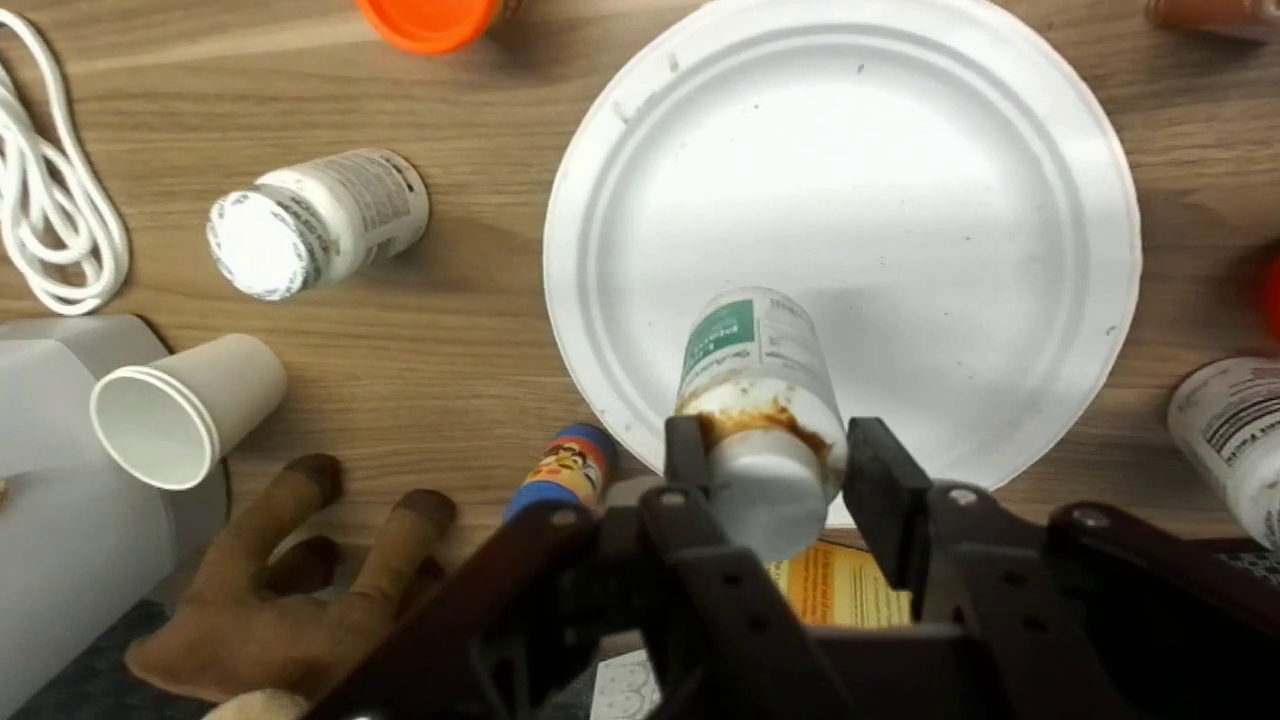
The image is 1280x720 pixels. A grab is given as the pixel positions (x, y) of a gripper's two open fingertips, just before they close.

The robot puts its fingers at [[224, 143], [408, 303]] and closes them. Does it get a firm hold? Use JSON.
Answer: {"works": true}

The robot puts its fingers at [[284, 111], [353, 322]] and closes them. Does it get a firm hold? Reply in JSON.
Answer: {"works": true}

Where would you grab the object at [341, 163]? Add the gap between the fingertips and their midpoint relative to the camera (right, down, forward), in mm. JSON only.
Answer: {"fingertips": [[273, 138], [355, 304]], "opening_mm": 67, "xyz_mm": [-125, -53, 281]}

